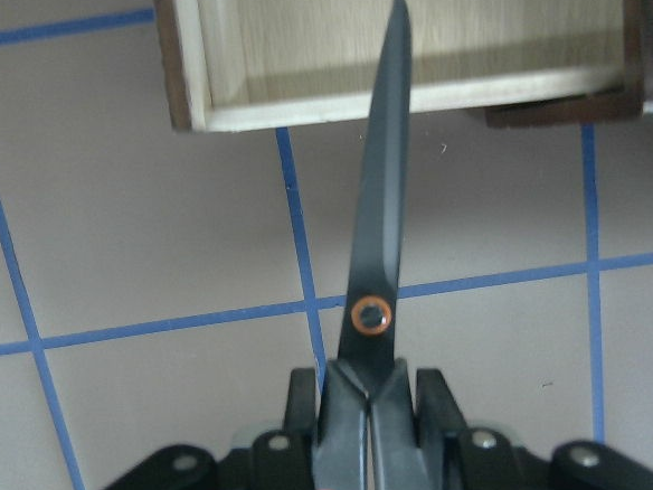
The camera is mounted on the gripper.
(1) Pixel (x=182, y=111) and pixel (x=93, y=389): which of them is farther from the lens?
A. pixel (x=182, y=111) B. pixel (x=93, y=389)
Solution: B
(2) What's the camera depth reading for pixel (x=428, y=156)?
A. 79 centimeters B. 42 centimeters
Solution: B
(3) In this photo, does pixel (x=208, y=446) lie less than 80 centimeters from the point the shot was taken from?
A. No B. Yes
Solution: B
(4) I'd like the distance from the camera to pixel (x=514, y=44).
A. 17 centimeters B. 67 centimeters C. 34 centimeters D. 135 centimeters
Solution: C
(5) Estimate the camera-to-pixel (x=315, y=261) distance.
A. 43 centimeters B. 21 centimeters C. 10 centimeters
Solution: A
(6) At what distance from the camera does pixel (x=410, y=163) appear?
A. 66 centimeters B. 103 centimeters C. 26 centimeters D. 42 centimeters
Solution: D
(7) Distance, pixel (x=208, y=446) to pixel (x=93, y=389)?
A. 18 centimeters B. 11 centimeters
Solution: B
